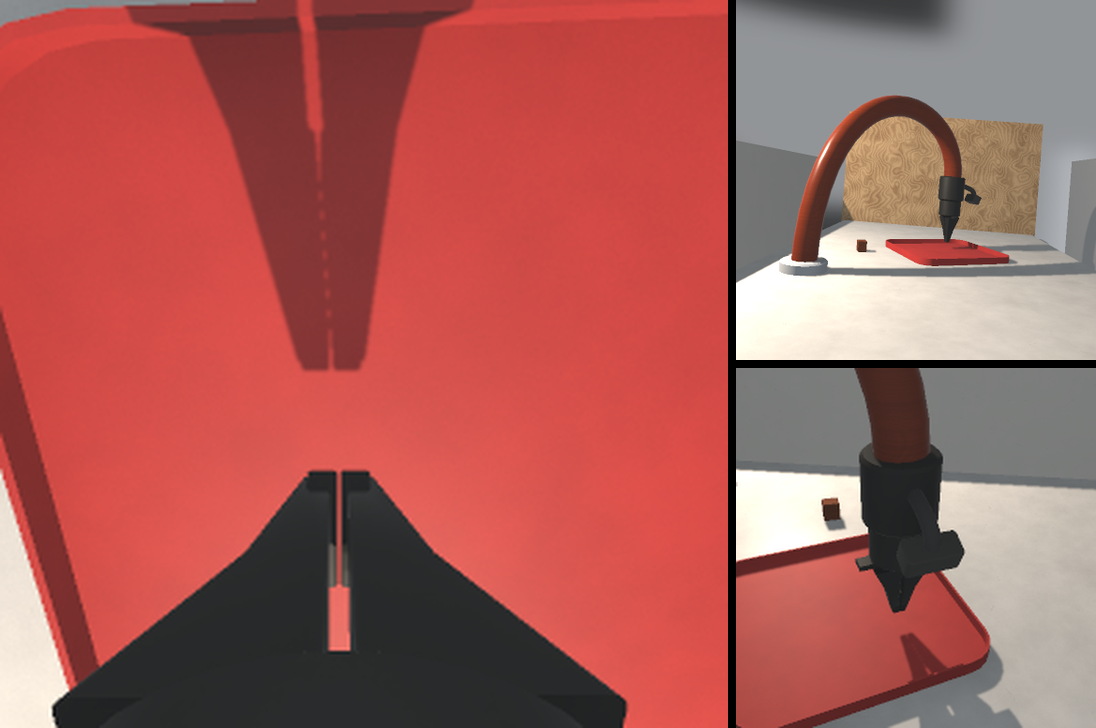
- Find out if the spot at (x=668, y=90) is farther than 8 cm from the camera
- Yes.
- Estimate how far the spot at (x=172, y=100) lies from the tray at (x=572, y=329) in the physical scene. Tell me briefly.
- Estimated: 9.8 cm.
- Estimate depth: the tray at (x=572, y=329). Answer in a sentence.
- The camera is 13.6 cm from the tray at (x=572, y=329).
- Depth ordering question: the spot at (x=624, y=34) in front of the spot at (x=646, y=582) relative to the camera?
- Yes.
